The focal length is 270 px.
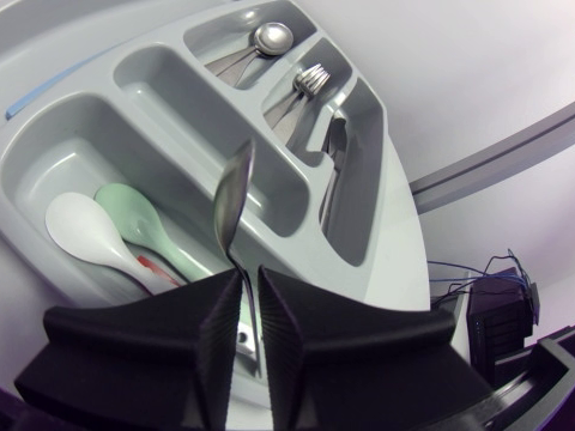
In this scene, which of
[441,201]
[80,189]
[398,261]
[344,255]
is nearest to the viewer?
[80,189]

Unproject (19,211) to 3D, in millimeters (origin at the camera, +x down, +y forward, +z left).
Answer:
(0, 59, 90)

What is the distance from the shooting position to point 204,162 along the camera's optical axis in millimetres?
149

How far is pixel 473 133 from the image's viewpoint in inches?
23.21

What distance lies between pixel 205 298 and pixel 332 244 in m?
0.155

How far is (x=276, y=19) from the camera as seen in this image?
10.49 inches

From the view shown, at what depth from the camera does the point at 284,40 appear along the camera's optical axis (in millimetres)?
268

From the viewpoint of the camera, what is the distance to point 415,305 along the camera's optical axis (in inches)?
13.70

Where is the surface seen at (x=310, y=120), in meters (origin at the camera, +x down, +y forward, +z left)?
(-0.091, 0.251, -0.024)

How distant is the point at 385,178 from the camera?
0.241m

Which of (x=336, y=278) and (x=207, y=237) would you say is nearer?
(x=207, y=237)

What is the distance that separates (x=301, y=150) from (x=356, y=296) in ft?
0.386

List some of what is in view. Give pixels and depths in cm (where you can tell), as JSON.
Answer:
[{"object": "white spoon", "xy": [78, 225], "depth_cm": 9.3}, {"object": "metal spoon", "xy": [230, 190]}, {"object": "thin blue stick", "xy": [37, 92]}, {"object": "green spoon", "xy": [140, 216], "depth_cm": 11.5}]

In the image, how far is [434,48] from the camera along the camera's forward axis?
464 millimetres

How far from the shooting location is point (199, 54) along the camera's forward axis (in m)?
0.187

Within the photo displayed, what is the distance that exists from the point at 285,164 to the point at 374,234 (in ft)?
0.296

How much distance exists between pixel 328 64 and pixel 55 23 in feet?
0.983

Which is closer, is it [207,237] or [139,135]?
[139,135]
